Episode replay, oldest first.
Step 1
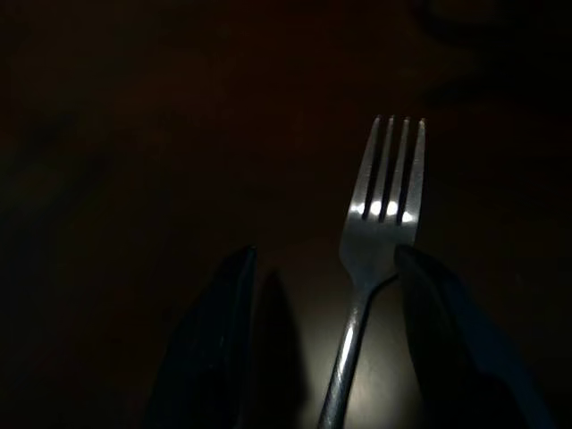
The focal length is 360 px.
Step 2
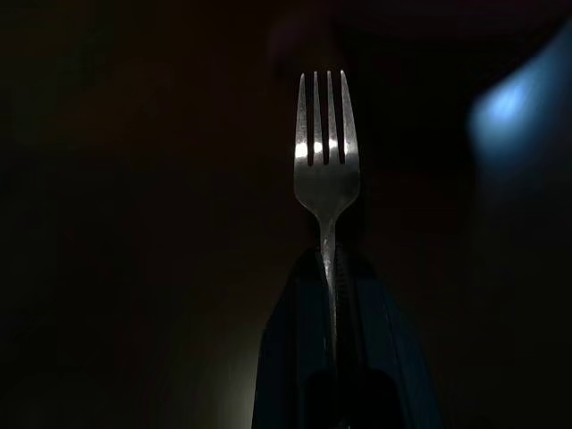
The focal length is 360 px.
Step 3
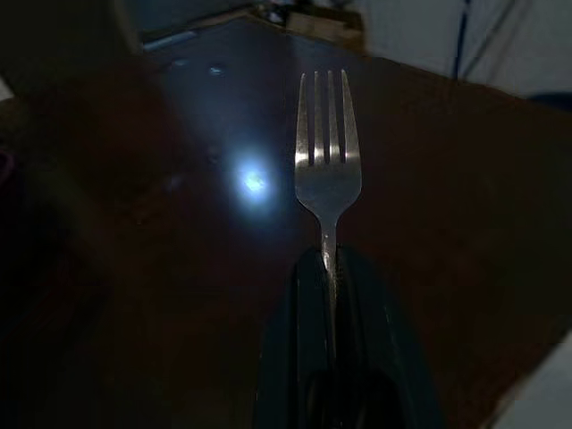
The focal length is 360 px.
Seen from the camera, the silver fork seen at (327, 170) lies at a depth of 13.1 centimeters.
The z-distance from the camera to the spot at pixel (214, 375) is 19.9 centimeters.
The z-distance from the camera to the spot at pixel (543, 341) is 19.1 centimeters.
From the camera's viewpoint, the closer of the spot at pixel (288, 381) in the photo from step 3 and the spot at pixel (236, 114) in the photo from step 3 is the spot at pixel (288, 381) in the photo from step 3.
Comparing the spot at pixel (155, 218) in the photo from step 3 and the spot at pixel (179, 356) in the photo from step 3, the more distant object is the spot at pixel (155, 218) in the photo from step 3.
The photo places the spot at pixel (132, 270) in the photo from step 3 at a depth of 26.5 centimeters.
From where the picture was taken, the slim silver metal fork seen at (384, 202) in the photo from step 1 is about 12.2 centimeters away.
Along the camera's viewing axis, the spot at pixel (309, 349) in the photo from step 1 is 10.5 centimeters out.
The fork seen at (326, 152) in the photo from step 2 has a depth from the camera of 12.2 centimeters.
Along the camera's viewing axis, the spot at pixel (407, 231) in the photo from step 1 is 11.6 centimeters out.
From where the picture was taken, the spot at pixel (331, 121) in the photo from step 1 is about 14.6 centimeters away.
